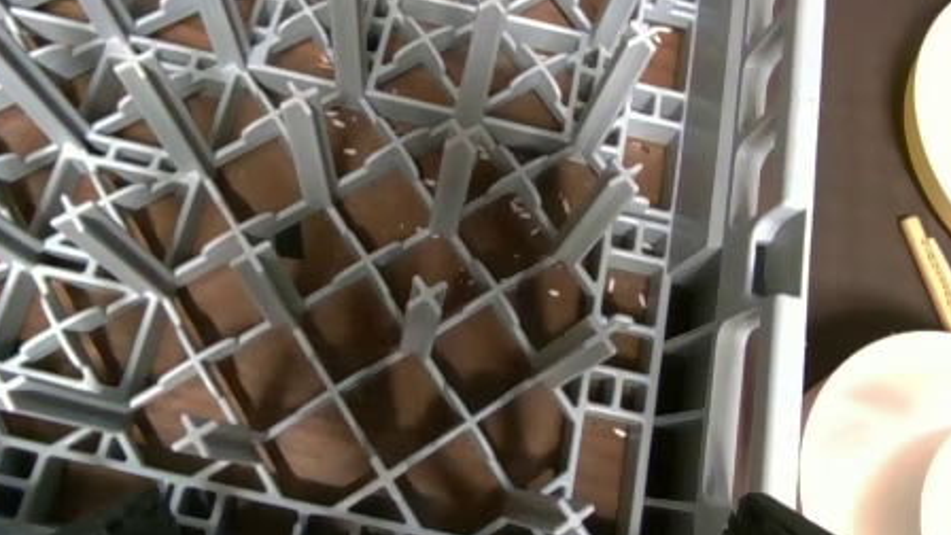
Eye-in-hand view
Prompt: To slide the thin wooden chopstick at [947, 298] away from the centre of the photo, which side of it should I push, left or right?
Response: left

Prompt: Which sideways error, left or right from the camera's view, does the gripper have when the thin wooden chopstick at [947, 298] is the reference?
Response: left

